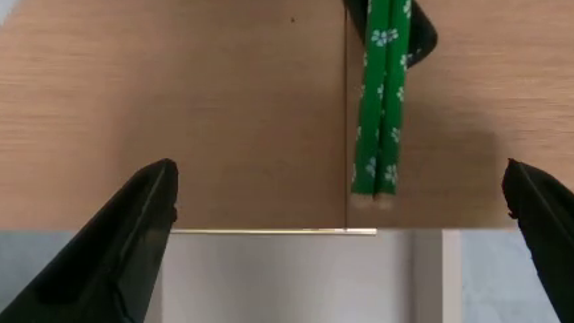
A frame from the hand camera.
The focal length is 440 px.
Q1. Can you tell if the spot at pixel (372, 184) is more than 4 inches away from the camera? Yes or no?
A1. yes

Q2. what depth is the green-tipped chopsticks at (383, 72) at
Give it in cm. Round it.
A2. 14 centimeters

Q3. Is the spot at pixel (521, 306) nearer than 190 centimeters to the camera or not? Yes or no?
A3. yes

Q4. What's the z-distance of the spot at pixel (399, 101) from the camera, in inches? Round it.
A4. 6 inches

